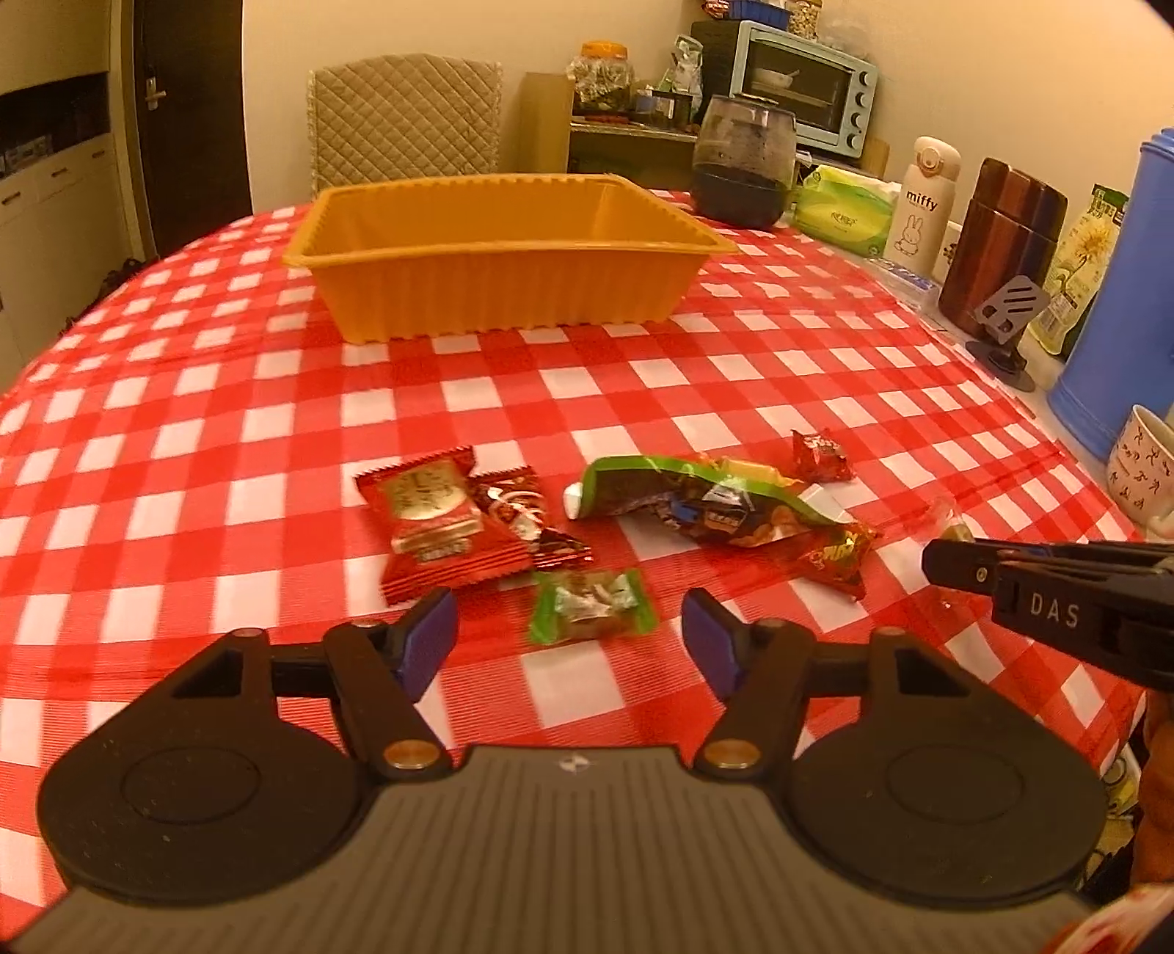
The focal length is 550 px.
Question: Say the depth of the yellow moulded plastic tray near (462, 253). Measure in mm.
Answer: 272 millimetres, roughly.

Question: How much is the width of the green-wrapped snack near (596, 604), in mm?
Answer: I'd put it at 23 millimetres.

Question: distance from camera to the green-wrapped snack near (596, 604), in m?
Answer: About 0.179 metres from the camera.

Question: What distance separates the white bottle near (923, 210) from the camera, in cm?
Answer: It's 48.6 centimetres away.

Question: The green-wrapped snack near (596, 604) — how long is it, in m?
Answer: It comes to about 0.039 metres.

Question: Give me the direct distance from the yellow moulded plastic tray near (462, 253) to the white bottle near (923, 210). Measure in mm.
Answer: That's roughly 540 millimetres.

